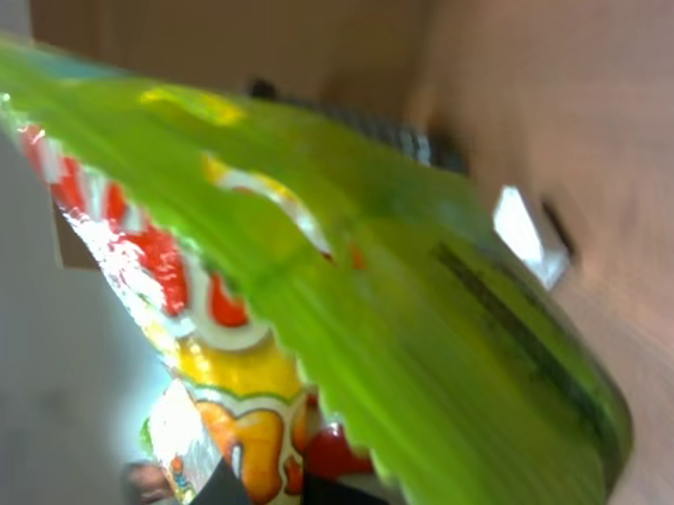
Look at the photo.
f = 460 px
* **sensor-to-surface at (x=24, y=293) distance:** 237 centimetres.
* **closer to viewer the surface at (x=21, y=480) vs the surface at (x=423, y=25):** The surface at (x=423, y=25).
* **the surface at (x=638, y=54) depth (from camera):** 32 centimetres.
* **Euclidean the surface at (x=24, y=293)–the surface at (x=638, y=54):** 284 centimetres.
